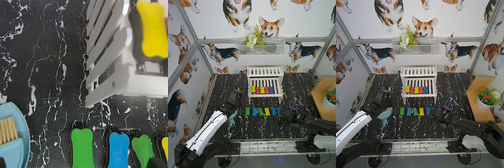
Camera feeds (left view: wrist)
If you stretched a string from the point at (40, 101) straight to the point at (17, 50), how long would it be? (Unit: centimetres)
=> Straight line: 10.7 centimetres.
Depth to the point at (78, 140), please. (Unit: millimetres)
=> 257 millimetres or so.
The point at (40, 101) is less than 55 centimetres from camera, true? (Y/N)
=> Y
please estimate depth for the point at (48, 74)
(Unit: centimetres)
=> Its depth is about 29.4 centimetres.
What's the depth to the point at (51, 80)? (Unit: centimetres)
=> Approximately 29.3 centimetres.
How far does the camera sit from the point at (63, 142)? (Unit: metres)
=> I'd estimate 0.269 metres.
